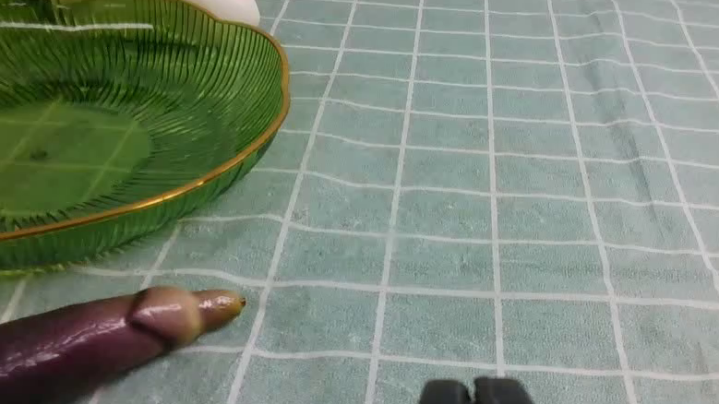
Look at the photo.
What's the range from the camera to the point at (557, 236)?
0.380 m
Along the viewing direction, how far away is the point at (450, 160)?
0.436 m
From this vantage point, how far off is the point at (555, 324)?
0.330 m
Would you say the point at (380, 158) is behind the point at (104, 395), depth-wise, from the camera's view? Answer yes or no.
Yes
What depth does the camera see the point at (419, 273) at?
0.358 m
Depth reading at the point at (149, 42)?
0.494 m
